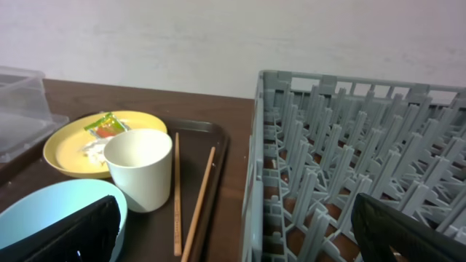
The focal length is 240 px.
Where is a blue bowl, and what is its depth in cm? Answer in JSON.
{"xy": [55, 201], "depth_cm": 26.0}
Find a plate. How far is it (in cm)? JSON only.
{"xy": [65, 157], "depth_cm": 36.8}
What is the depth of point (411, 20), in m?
0.49
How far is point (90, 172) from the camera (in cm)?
32.3
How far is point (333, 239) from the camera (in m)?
0.26
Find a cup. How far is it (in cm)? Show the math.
Position in the image: (138, 149)
Opposite edges: (137, 129), (137, 212)
Size in pixels = 212 - 129 = 83 px
Real size ≈ 10.0 cm
Distance = focal length * real size / size in pixels = 240 * 10.0 / 83 = 28.9 cm
